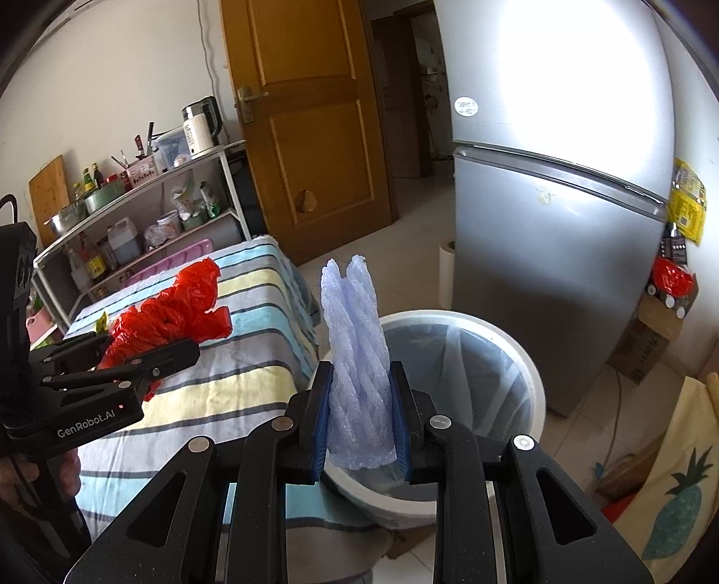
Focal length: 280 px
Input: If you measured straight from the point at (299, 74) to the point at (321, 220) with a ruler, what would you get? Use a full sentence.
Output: The distance separating the point at (299, 74) and the point at (321, 220) is roughly 31.5 inches.
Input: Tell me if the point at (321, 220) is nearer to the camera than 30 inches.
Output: no
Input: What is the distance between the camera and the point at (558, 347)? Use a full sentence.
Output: Looking through the camera, the point at (558, 347) is about 19.8 inches away.
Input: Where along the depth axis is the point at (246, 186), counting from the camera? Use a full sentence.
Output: The camera sees the point at (246, 186) at a depth of 47.3 inches.
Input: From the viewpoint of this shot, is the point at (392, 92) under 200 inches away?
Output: yes
